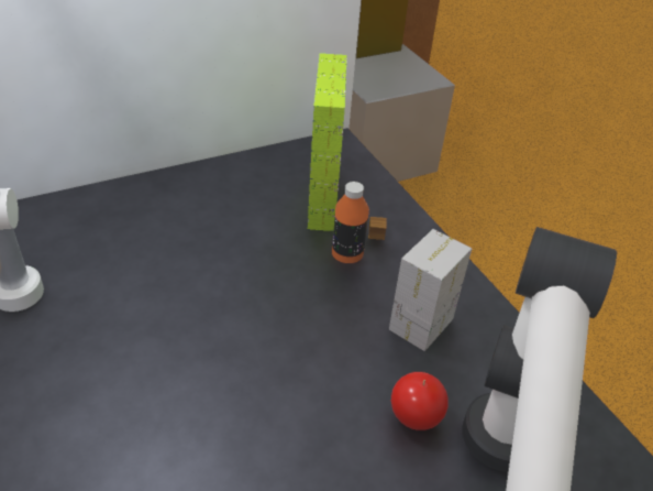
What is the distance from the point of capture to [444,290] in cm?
95.9

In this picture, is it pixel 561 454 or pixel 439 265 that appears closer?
pixel 561 454

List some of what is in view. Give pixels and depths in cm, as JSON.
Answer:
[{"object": "bottle", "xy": [350, 225], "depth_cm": 110.7}, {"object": "block", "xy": [377, 228], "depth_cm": 119.9}, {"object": "box", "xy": [327, 140], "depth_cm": 109.5}]

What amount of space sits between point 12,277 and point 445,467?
2.296 ft

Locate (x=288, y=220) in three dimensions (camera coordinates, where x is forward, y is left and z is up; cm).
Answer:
(124.3, 7.2, 4.7)

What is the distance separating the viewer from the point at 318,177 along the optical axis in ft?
3.763

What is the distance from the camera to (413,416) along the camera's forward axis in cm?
88.1

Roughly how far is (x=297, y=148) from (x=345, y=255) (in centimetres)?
37.2

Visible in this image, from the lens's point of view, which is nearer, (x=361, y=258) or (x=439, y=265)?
(x=439, y=265)

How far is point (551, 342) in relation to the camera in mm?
703

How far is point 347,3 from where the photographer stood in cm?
131.5

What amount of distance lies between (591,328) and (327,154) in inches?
60.09

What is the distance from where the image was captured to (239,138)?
55.21 inches

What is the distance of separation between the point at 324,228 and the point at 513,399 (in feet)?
1.696

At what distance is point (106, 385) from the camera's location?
0.944 metres

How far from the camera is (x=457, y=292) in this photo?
3.368ft

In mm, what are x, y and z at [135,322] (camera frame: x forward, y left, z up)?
(1036, 302, -121)

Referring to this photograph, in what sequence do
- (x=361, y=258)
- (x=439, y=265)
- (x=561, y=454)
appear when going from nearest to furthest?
(x=561, y=454), (x=439, y=265), (x=361, y=258)
